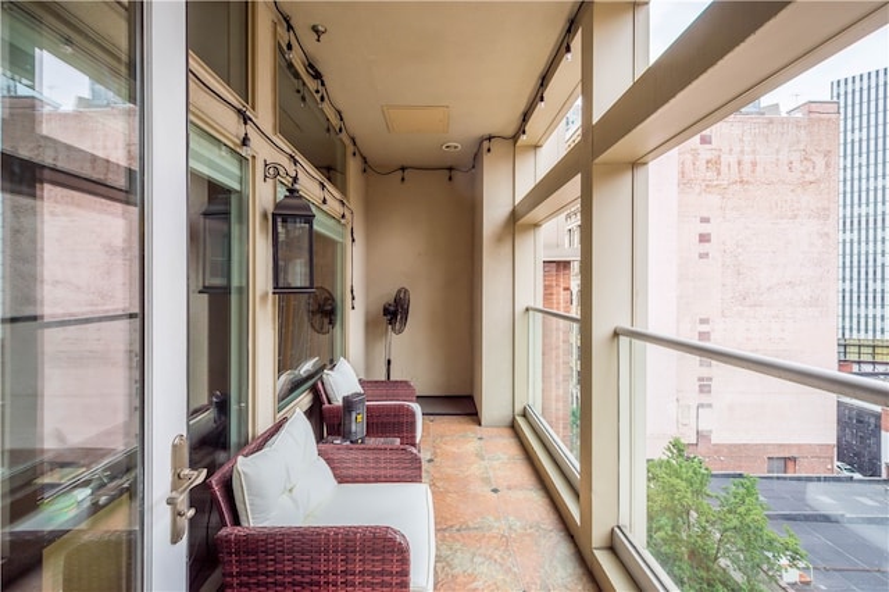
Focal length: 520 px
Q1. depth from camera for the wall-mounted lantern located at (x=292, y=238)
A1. 96.3 inches

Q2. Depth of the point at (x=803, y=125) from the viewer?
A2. 55.9 inches

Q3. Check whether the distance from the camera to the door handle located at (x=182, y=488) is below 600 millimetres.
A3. No

